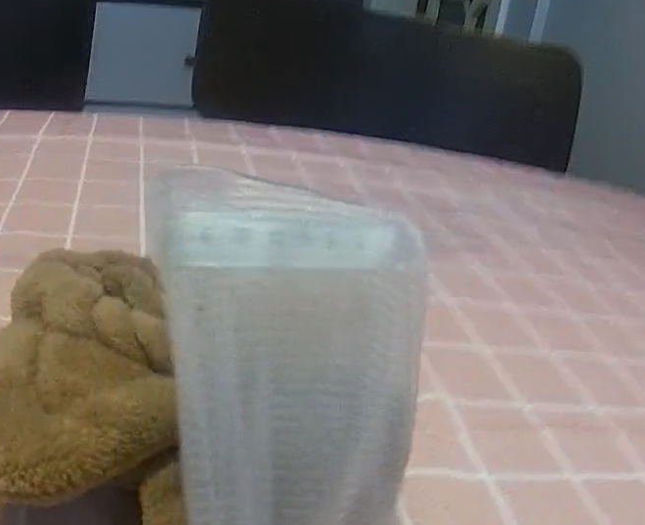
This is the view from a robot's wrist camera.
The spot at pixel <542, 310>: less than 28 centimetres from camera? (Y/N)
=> N
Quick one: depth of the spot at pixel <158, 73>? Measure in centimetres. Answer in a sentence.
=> Its depth is about 189.6 centimetres.
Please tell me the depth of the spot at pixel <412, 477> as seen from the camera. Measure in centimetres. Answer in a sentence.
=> It's roughly 23.6 centimetres from the lens.
